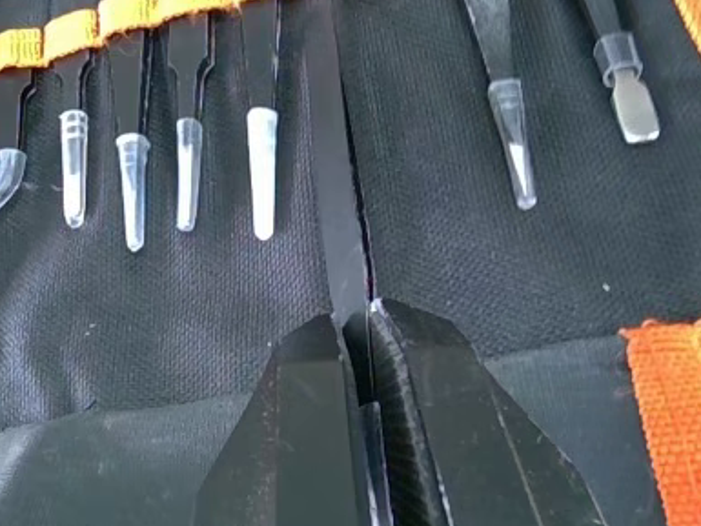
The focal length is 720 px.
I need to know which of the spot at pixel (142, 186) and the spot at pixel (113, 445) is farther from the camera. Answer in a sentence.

It would be the spot at pixel (142, 186).

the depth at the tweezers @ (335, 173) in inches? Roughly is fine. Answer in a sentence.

The depth is 5 inches.

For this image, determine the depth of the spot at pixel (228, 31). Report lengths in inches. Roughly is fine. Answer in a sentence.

It's about 6 inches away.

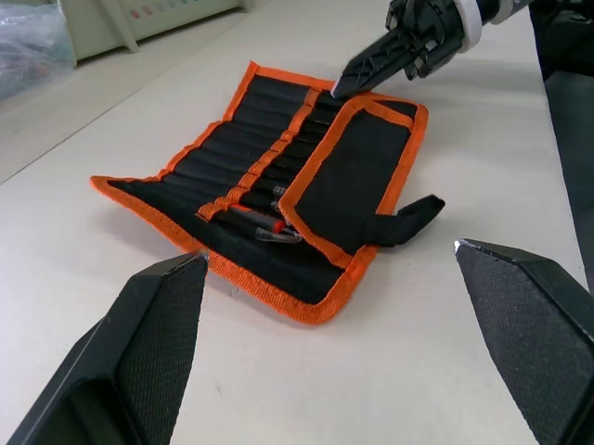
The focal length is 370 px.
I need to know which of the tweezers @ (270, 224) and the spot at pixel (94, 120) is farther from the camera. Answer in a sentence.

It would be the spot at pixel (94, 120).

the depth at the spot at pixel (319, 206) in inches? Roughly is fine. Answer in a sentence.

The depth is 9 inches.

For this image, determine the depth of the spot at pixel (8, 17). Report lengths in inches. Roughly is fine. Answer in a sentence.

It's about 14 inches away.

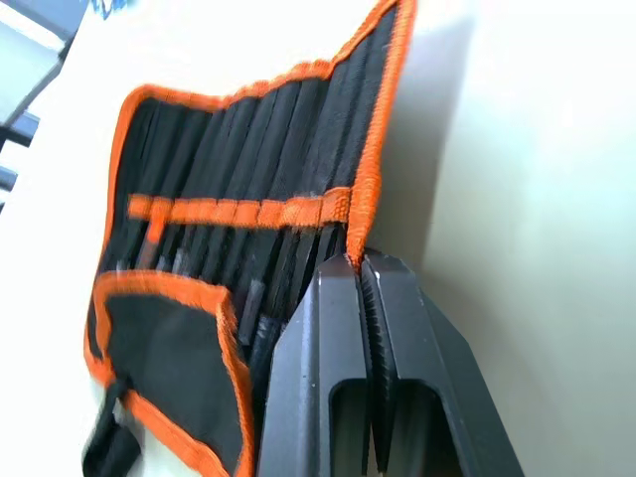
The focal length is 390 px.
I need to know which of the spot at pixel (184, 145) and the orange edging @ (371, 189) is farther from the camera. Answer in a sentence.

It would be the spot at pixel (184, 145).

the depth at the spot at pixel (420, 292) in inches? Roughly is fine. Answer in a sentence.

The depth is 3 inches.

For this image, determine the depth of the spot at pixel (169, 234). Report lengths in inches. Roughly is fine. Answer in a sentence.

It's about 7 inches away.

